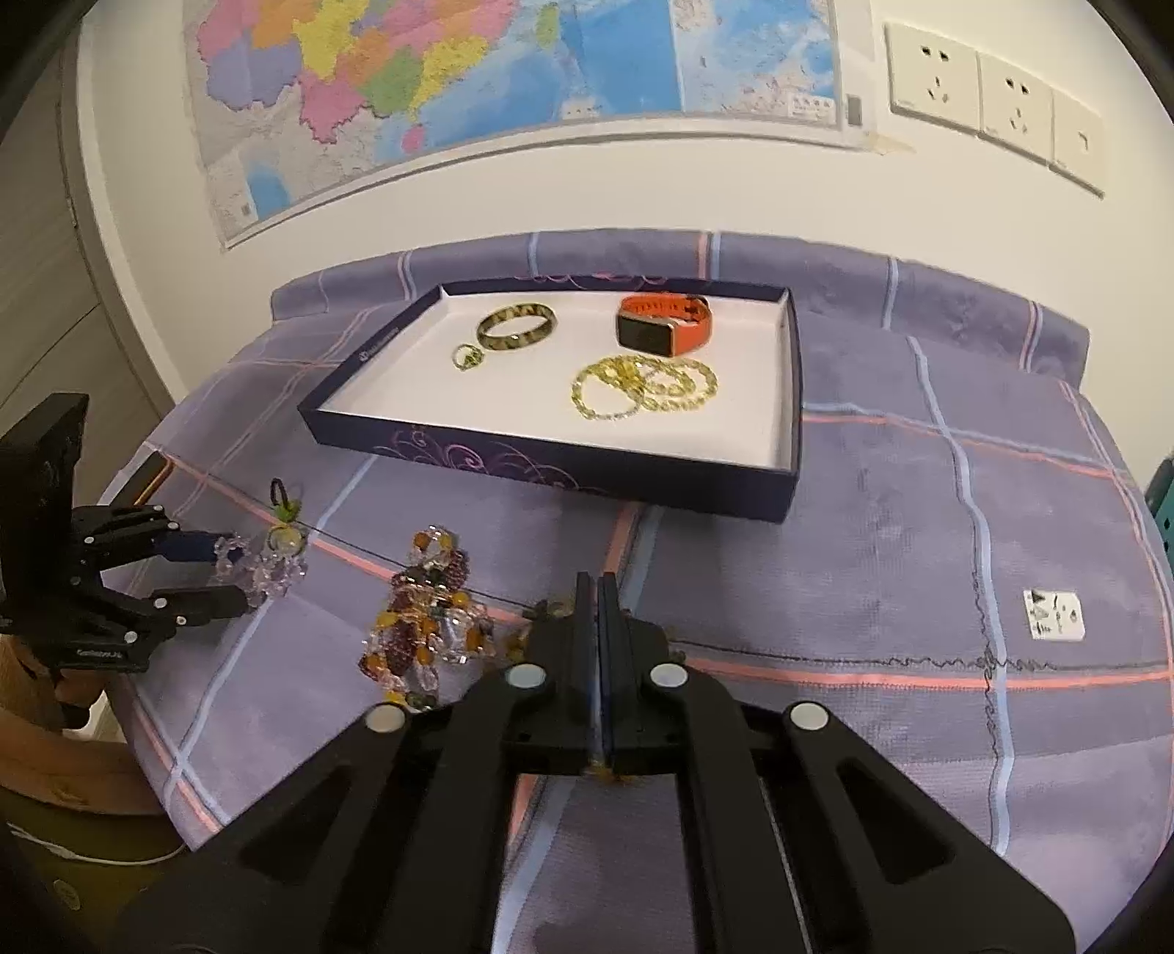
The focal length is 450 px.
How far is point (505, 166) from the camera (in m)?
0.36
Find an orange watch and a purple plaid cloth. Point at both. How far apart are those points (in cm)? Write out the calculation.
Orange watch: pixel (654, 323), depth ≈ 26.9 cm
Purple plaid cloth: pixel (960, 478), depth ≈ 17.7 cm
Gap in the image plane ≈ 18.1 cm
Depth gap = 26.9 − 17.7 = 9.2 cm
Distance = √(gap in the image plane² + depth gap²) = √(18.1² + 9.2²) = 20.3 cm
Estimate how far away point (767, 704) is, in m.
0.13
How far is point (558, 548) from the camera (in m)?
0.19
